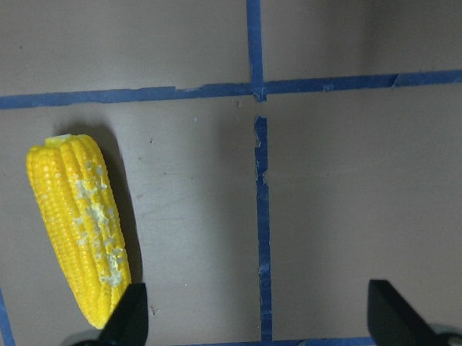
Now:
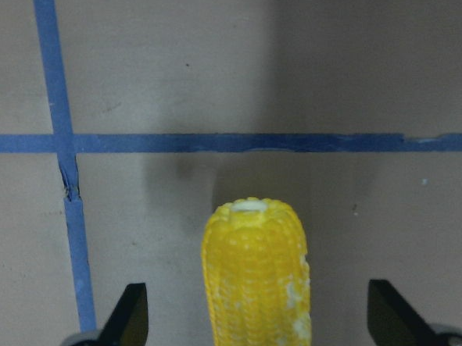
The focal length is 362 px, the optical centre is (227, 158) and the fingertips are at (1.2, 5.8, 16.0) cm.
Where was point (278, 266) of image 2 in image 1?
[68, 169]
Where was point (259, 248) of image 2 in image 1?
[53, 158]
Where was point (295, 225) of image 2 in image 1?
[84, 145]
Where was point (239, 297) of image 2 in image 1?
[45, 191]
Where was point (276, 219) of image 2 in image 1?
[69, 141]
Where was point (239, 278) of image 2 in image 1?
[43, 179]
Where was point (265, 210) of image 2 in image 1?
[66, 138]
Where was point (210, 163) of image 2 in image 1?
[46, 115]
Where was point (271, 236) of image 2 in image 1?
[62, 150]
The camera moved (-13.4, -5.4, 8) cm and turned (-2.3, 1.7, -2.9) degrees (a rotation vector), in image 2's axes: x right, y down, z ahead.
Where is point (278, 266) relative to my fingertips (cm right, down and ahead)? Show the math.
In image 1: (68, 169)
Lens distortion: small
Without the rotation = (68, 169) rotated by (2.3, -1.7, 2.9) degrees = (55, 146)
Parallax in x = 55 − 278 = -223 px
Pixels from centre = 55 − 227 = -172 px
Depth = (focal length × move right − pixels from centre × move ahead) ÷ parallax = (362 × (-13.4) − (-172) × 8) ÷ (-223) = (-4850.8 − (-1376)) ÷ (-223) = -3474.8 ÷ (-223) = 15.6 cm
Right of the camera = (x − centre x) × depth ÷ focal length = (278 − 227) × 15.6 ÷ 362 = 2.2 cm
Down from the camera = (y − centre y) × depth ÷ focal length = (266 − 158) × 15.6 ÷ 362 = 4.7 cm
From the fingertips = (right, down, depth) − fingertips = (2.2, 4.7, 15.6) − (1.2, 5.8, 16.0) = (1.0, -1.1, -0.4) cm
If I closed now, would that point be between the fingertips? maybe
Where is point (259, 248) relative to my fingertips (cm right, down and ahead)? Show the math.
In image 1: (53, 158)
Lens distortion: small
Without the rotation = (53, 158) rotated by (2.3, -1.7, 2.9) degrees = (40, 134)
Parallax in x = 40 − 259 = -219 px
Pixels from centre = 40 − 227 = -187 px
Depth = (focal length × move right − pixels from centre × move ahead) ÷ parallax = (362 × (-13.4) − (-187) × 8) ÷ (-219) = (-4850.8 − (-1496)) ÷ (-219) = -3354.8 ÷ (-219) = 15.3 cm
Right of the camera = (x − centre x) × depth ÷ focal length = (259 − 227) × 15.3 ÷ 362 = 1.4 cm
Down from the camera = (y − centre y) × depth ÷ focal length = (248 − 158) × 15.3 ÷ 362 = 3.8 cm
From the fingertips = (right, down, depth) − fingertips = (1.4, 3.8, 15.3) − (1.2, 5.8, 16.0) = (0.2, -2.0, -0.7) cm
If I closed now, would that point be between the fingertips? no
